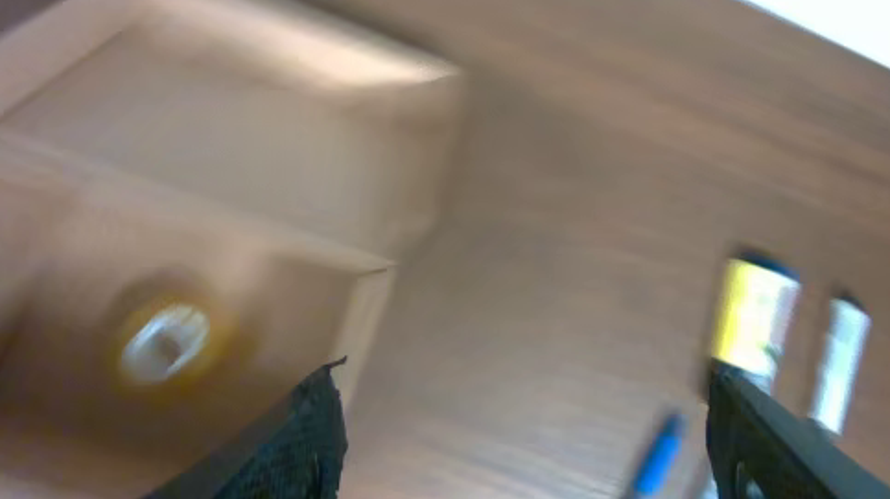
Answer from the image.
After rotating the frame by 180°, which direction from the white pen at <839, 361>, left or right, would you look to find the tape roll?
=> right
Measuring horizontal pixel position from the image's left edge, is the tape roll nearer to that edge than the white pen at <839, 361>?
=> yes
If the blue pen at <655, 453> slid sideways at a constant speed, which way, left or right, would get it out of the photo later?
=> left
Trimming the picture strip by strip from its top, does the tape roll survive longer than the blue pen at <655, 453>?
=> no
